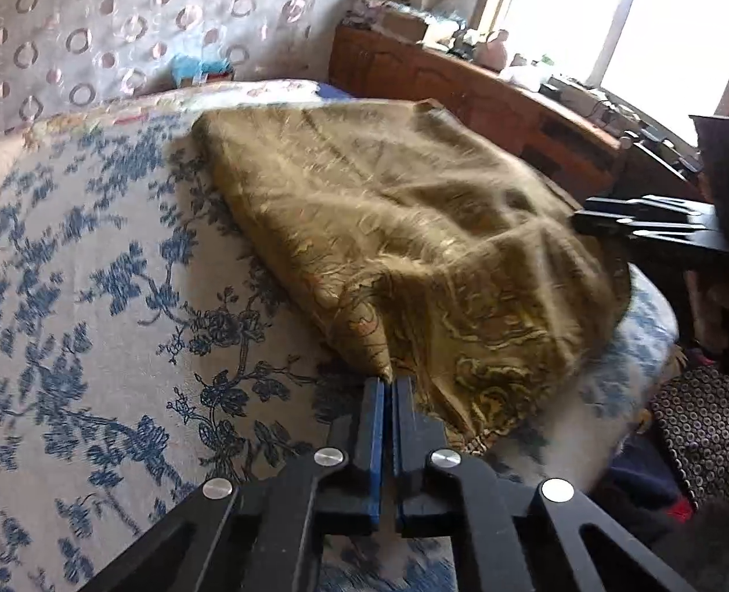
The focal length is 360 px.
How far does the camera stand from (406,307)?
15.4cm

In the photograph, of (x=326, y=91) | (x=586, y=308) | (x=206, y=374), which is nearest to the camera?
(x=206, y=374)

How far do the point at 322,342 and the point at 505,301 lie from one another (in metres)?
0.091

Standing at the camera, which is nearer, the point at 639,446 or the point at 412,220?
the point at 412,220

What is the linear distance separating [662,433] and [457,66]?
1587 mm

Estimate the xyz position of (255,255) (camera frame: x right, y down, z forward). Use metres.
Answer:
(-0.063, -0.023, 0.200)

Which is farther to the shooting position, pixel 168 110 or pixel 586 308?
pixel 168 110

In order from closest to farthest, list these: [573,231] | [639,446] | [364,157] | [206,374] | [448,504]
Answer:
[448,504], [206,374], [573,231], [364,157], [639,446]

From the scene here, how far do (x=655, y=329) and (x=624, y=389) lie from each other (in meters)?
0.105

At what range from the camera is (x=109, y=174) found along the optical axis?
0.749ft

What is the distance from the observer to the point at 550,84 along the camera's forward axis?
1325mm

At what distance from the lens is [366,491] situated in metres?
0.070

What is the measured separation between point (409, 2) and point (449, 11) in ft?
0.937

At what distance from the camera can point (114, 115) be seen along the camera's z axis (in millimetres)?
926

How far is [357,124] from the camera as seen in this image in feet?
1.060

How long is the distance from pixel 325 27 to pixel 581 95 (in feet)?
5.088

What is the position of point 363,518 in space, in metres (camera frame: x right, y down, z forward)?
(-0.001, 0.046, 0.064)

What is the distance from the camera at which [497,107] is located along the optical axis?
1289 mm

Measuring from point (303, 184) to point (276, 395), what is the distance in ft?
0.448

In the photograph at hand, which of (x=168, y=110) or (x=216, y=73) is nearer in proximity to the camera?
(x=168, y=110)

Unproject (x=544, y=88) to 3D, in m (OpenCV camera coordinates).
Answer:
(0.820, -0.980, 1.316)

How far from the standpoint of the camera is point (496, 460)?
5.69 inches

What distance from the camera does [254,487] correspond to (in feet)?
0.238
